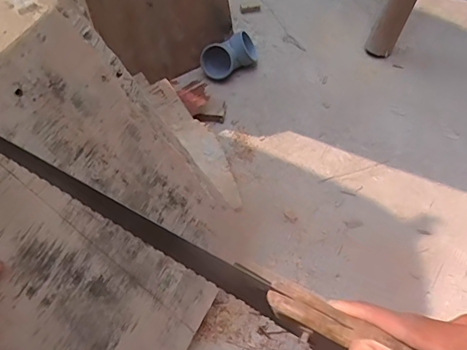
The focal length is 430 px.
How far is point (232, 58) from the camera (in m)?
0.814
